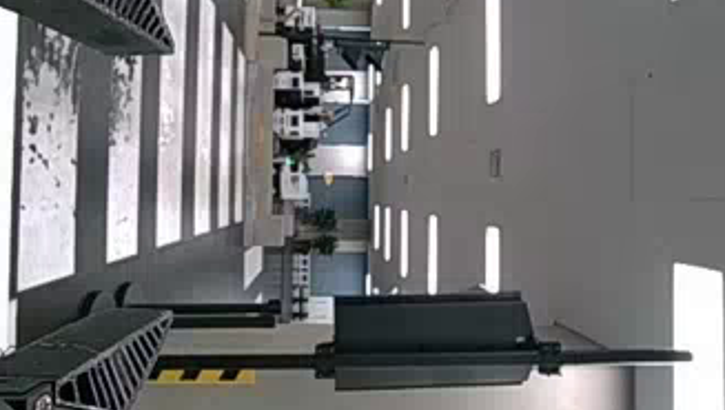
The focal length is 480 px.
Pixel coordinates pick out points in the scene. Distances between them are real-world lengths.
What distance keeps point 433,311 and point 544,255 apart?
2074 millimetres

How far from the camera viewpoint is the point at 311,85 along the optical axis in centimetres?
1032.2

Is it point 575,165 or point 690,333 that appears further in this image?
point 575,165

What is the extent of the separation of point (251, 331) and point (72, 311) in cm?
103.7

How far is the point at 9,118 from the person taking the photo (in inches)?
21.52

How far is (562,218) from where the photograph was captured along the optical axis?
3276 millimetres

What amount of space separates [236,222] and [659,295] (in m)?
4.93

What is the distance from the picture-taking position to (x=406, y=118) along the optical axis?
893.8 cm

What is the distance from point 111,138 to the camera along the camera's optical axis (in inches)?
97.59

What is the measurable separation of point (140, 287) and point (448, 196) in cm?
414.1

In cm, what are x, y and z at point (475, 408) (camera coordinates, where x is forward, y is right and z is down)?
(246.2, 56.2, 101.9)

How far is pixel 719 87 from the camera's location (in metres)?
1.95

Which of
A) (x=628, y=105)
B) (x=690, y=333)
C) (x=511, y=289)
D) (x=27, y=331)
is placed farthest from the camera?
(x=511, y=289)

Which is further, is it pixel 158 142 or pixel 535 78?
pixel 535 78

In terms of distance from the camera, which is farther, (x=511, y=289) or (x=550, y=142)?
(x=511, y=289)

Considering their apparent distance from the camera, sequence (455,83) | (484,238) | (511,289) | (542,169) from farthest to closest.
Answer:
(455,83) > (484,238) > (511,289) > (542,169)

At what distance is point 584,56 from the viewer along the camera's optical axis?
299.5cm

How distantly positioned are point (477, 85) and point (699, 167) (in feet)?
10.50

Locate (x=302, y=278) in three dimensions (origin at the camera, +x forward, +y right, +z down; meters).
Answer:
(12.589, -1.573, 1.902)

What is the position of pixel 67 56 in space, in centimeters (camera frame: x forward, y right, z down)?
(200.8, -129.0, -65.0)

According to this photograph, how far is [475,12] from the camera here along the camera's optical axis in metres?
5.17

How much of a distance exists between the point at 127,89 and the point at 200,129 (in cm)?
163.1

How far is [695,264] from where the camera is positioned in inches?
82.50
